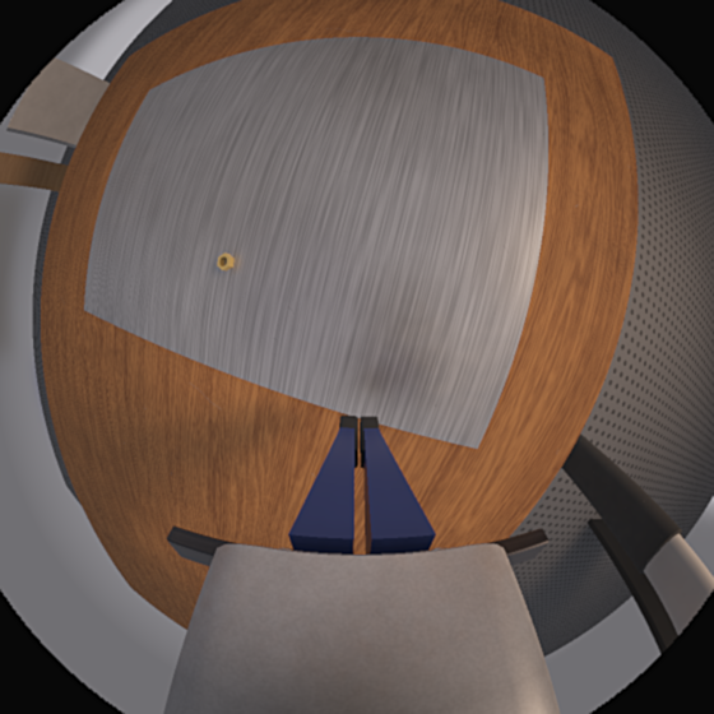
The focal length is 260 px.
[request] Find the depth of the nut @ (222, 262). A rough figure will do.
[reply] ~15 cm.
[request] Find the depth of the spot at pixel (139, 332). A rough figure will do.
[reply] ~17 cm.
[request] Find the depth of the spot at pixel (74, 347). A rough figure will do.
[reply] ~21 cm.
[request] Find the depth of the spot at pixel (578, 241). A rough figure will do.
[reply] ~11 cm.
